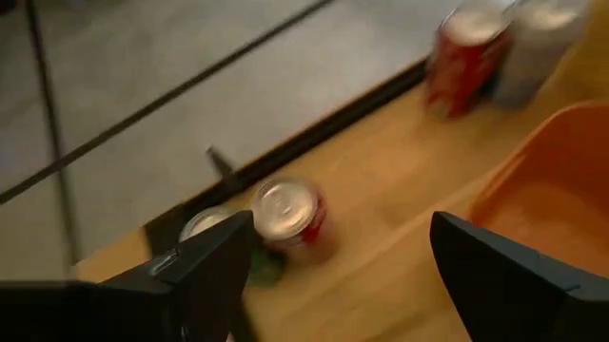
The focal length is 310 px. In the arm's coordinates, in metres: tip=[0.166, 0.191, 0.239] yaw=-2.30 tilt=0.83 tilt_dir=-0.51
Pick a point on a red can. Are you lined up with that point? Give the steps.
Red can: pixel (287, 218)
Where the gripper would land if lowered straight down: (372, 291)
Error right in the picture ~ -0.058 m
Error up in the picture ~ 0.049 m
Picture right, in the arm's axes = (cos(yaw), sin(yaw)) = (cos(-2.30), sin(-2.30)) = (-0.666, -0.746)
Picture up, in the arm's axes = (-sin(yaw), cos(yaw)) = (0.746, -0.666)
Move = error right * picture right + error up * picture up = -0.058 * (-0.666, -0.746) + 0.049 * (0.746, -0.666) = (0.075, 0.011) m
New position = tip + move = (0.166, 0.191) + (0.075, 0.011) = (0.241, 0.202) m
Length of the move = sqrt(0.075**2 + 0.011**2) = 0.076 m
Lined up (within 0.02 m)? 0.076 >= 0.02, so no
